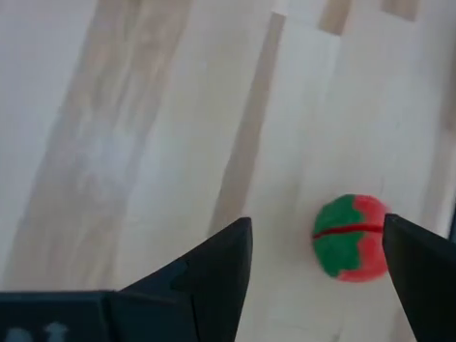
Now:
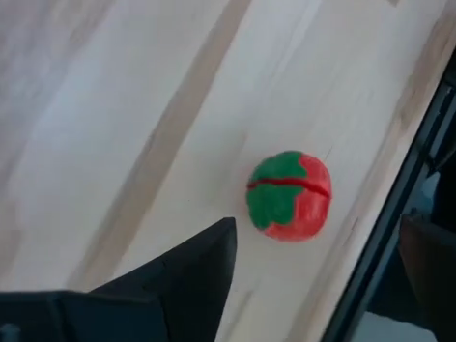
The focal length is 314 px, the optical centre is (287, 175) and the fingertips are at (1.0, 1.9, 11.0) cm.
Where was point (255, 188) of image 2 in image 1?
[320, 239]
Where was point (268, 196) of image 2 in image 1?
[333, 245]
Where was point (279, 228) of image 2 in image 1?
[350, 273]
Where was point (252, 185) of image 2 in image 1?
[317, 236]
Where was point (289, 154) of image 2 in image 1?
[344, 199]
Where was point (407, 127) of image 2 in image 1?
out of view
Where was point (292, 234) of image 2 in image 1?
[363, 275]
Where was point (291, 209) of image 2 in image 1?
[356, 254]
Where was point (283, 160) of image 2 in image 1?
[340, 207]
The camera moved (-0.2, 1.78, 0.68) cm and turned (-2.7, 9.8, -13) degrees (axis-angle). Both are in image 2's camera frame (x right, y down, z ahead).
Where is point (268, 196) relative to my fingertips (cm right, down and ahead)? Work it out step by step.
Match in image 1: (333, 245)
Lens distortion: small
Corrected for the turn = (333, 245) rotated by (2.7, -9.8, 13) degrees = (264, 232)
Shift in y = 232 - 196 = 36 px
Pixels from centre = 232 - 175 = 57 px
Depth = (focal length * move down - pixels from centre * move ahead) / shift = (314 * 1.78 - 57 * 0.68) / 36 = (558.92 - 38.76) / 36 = 520.16 / 36 = 14.4 cm
Right of the camera = (x - centre x) * depth / focal length = (268 - 287) * 14.4 / 314 = -0.9 cm
Down from the camera = (y - centre y) * depth / focal length = (196 - 175) * 14.4 / 314 = 1.0 cm
Offset = (right, down, depth) - fingertips = (-0.9, 1.0, 14.4) - (1.0, 1.9, 11.0) = (-1.9, -0.9, 3.4) cm
Between the fingers? no
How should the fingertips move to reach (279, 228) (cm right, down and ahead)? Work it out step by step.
Match in image 1: (350, 273)
Lens distortion: small
Corrected for the turn = (350, 273) rotated by (2.7, -9.8, 13) degrees = (274, 261)
Shift in y = 261 - 228 = 33 px
Pixels from centre = 261 - 175 = 86 px
Depth = (focal length * move down - pixels from centre * move ahead) / shift = (314 * 1.78 - 86 * 0.68) / 33 = (558.92 - 58.48) / 33 = 500.44 / 33 = 15.2 cm
Right of the camera = (x - centre x) * depth / focal length = (279 - 287) * 15.2 / 314 = -0.4 cm
Down from the camera = (y - centre y) * depth / focal length = (228 - 175) * 15.2 / 314 = 2.6 cm
Offset = (right, down, depth) - fingertips = (-0.4, 2.6, 15.2) - (1.0, 1.9, 11.0) = (-1.4, 0.7, 4.2) cm
Between the fingers? no
